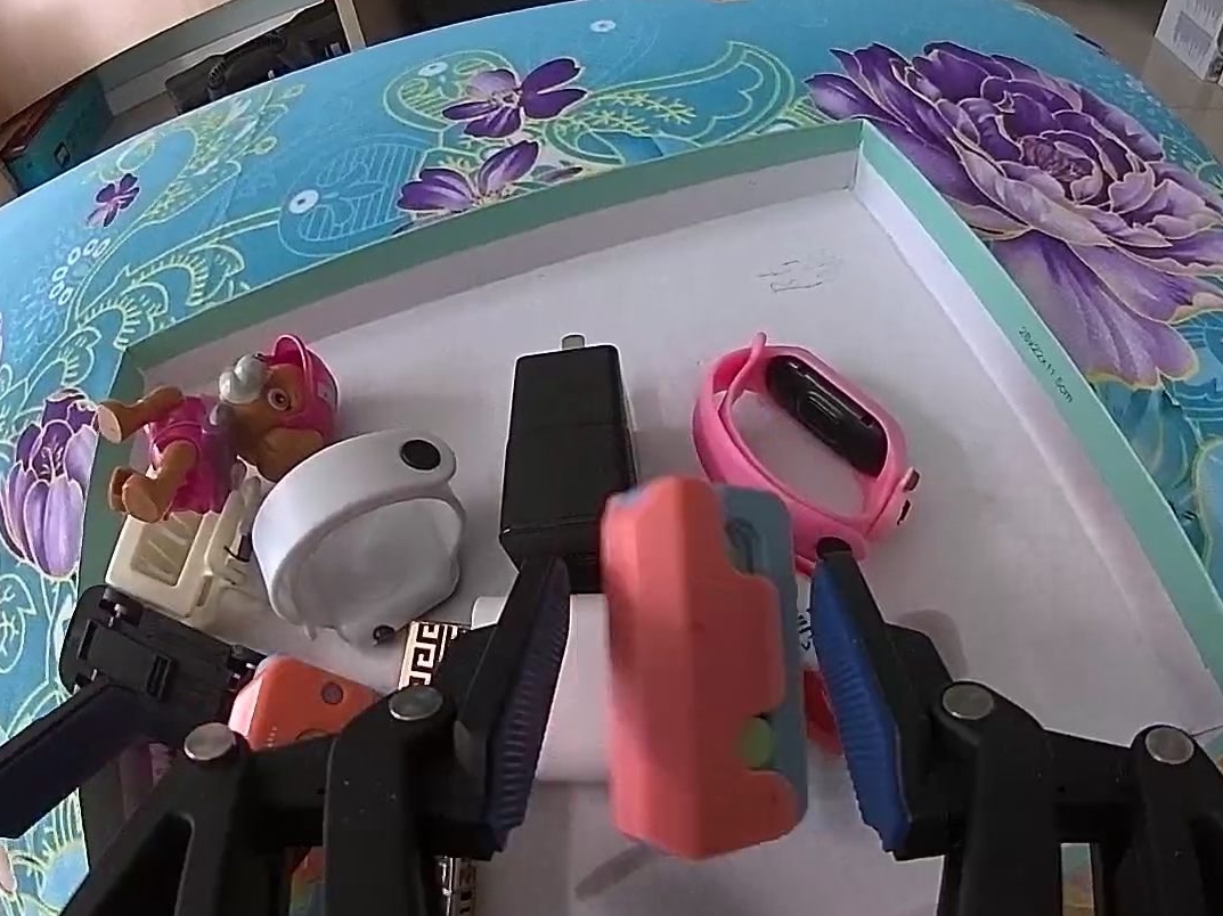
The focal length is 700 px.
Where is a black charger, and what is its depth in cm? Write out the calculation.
Location: (569, 454)
Opposite edges: (506, 458), (636, 472)
Apparent span = sqrt((636 - 506)**2 + (472 - 458)**2) = 131 px
True span ~ 3.0 cm
Depth = focal length * true span / apparent span = 700 * 3.0 / 131 = 16.0 cm
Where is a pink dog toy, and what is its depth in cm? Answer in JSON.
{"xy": [221, 436], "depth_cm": 15.2}
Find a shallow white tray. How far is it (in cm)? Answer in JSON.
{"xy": [916, 294], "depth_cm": 22.5}
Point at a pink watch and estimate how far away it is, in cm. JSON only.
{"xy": [808, 436], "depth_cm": 19.5}
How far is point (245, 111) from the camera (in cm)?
32.2
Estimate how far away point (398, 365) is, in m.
0.219
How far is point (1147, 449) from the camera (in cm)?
18.3
